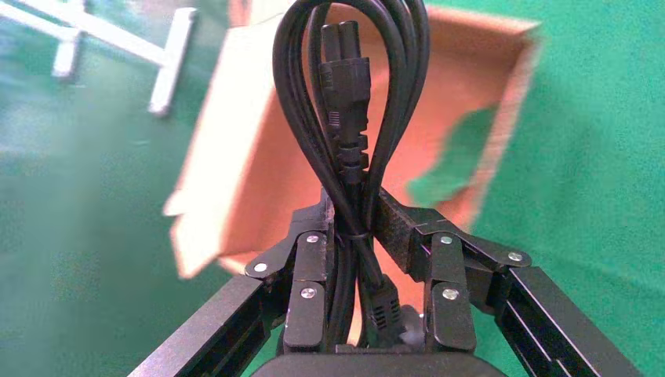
Q1. Which is farther out, the spot at pixel (171, 327) or the spot at pixel (567, 228)?
A1. spot at pixel (171, 327)

Q2. How far from the camera would you say the spot at pixel (418, 234) is? Report lengths in inches. Digits only.
A2. 4.8

Q3. Find out if the spot at pixel (577, 118) is farther than 5 inches from the camera
Reply YES or NO.
A3. YES

Q4. Straight-line distance, the spot at pixel (577, 118) to the spot at pixel (572, 236)? Report lengths in inches. Digits only.
A4. 3.2

Q5. How far does the spot at pixel (647, 60) lie from the point of view of this shot? Report lengths in inches. Digits only.
A5. 8.5

